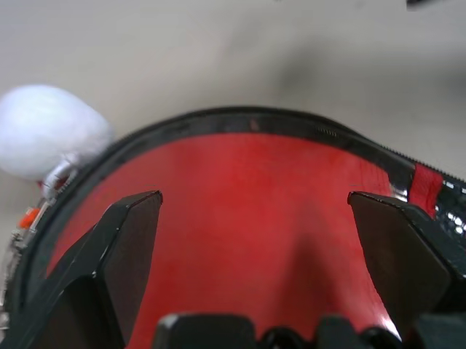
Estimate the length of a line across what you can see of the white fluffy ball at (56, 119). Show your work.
True span ≈ 4.6 cm
Opposite edges: (56, 88), (56, 166)
Span in the image = 166 - 88 = 78 px
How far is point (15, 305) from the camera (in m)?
0.128
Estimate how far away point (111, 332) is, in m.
0.064
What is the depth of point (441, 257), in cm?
6.1
